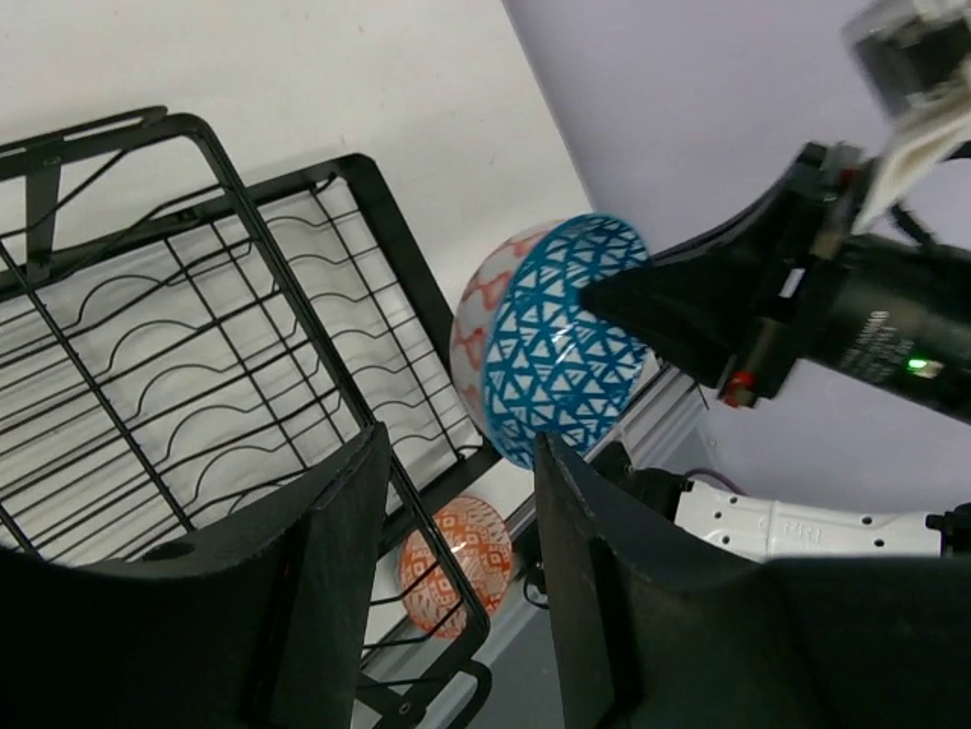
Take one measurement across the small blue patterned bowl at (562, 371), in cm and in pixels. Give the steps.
Real span ≈ 11.6 cm
Edge pixels: (526, 468), (610, 218)
Span in the image = √((610 − 526)² + (468 − 218)²) = 264 px
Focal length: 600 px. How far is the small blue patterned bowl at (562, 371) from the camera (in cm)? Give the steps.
Depth = focal length × real span / span in the image = 600 × 11.6 / 264 = 26.4 cm
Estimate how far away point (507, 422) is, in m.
0.261
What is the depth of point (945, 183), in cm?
54.0
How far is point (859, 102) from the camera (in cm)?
55.4
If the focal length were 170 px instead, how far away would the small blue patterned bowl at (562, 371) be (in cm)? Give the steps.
Depth = focal length × real span / span in the image = 170 × 11.6 / 264 = 7.5 cm
